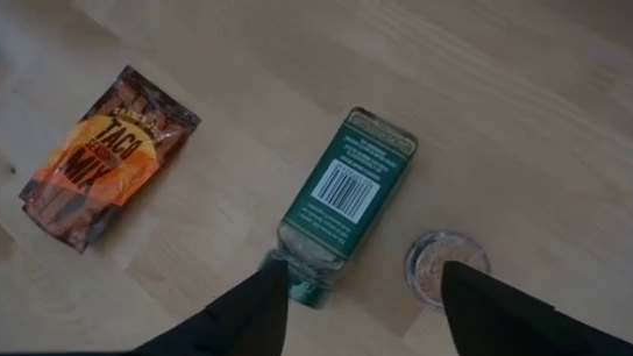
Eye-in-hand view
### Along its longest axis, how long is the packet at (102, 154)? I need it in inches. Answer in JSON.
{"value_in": 4.9}

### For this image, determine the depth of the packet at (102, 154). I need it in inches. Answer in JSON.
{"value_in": 10.4}

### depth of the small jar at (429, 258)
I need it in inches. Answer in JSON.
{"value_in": 8.9}

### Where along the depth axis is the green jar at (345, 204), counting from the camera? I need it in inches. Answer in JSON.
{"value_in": 7.7}

